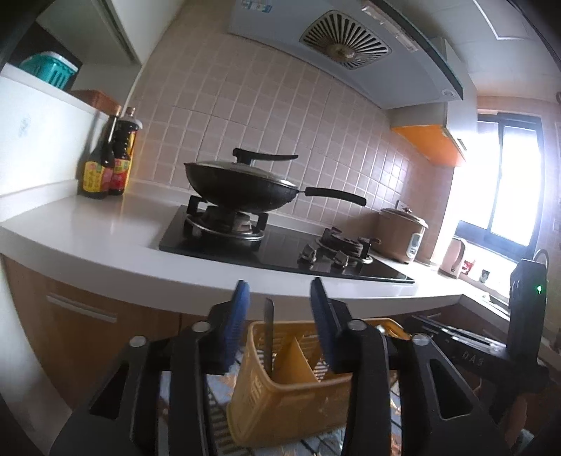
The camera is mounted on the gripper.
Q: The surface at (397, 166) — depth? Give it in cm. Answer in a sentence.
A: Along the camera's viewing axis, the surface at (397, 166) is 109.2 cm out.
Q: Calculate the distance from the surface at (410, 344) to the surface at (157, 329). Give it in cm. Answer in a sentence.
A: The distance from the surface at (410, 344) to the surface at (157, 329) is 32.6 cm.
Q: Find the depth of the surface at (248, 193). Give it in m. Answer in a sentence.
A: The surface at (248, 193) lies at roughly 0.460 m from the camera.
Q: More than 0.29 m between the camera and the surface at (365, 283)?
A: yes
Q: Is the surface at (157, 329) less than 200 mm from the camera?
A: no
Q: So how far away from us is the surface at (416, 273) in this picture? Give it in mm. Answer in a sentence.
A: In camera coordinates, the surface at (416, 273) has a depth of 788 mm.
